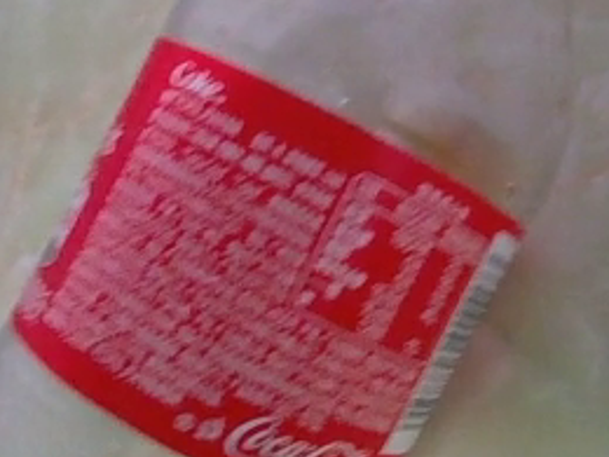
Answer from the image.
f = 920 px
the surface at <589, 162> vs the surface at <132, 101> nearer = surface at <132, 101>
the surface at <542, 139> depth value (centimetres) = 13.9
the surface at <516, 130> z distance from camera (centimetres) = 13.2
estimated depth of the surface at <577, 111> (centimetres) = 15.4
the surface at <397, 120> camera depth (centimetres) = 12.2
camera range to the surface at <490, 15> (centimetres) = 13.2
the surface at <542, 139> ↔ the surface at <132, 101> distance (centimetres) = 6.2
